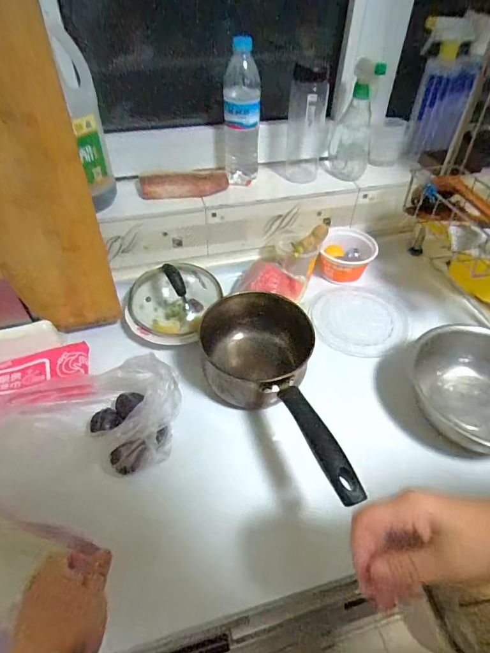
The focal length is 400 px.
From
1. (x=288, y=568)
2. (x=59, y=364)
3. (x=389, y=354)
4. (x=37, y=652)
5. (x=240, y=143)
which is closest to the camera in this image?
(x=37, y=652)

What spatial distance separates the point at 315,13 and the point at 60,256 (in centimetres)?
49.2

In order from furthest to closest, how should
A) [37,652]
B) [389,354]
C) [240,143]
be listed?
[240,143]
[389,354]
[37,652]

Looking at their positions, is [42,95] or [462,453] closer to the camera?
[42,95]

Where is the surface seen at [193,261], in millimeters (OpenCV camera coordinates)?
(-102, -129, 782)

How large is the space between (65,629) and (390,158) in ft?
2.891

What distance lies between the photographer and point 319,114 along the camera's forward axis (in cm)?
72.2

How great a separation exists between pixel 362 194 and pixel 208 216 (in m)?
0.311

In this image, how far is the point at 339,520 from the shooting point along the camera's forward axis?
47.1 cm

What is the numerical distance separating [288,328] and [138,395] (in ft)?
0.883

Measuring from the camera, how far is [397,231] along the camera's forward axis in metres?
0.854

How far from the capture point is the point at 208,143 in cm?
74.3

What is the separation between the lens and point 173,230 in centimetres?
73.1

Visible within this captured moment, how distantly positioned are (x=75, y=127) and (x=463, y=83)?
2.289 ft

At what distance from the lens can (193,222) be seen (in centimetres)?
72.9

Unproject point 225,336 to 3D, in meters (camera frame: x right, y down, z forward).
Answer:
(-0.032, 0.016, 0.663)

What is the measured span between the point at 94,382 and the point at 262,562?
1.059ft

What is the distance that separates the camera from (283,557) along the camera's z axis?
45.4 cm

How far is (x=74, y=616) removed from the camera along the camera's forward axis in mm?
330

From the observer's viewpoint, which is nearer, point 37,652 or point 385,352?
point 37,652

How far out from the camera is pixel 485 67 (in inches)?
25.14

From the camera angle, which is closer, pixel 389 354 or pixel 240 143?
pixel 389 354

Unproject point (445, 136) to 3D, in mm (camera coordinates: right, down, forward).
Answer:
(410, -390, 815)
